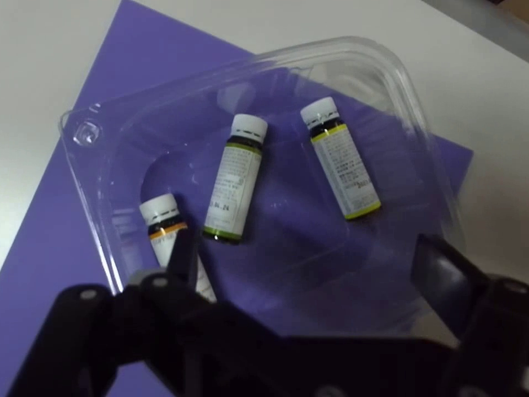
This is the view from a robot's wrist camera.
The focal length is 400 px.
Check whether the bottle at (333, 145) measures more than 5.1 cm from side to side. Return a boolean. false
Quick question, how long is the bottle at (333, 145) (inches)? roughly 3.0 in
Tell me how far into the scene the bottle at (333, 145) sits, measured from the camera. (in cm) roughly 24.8 cm
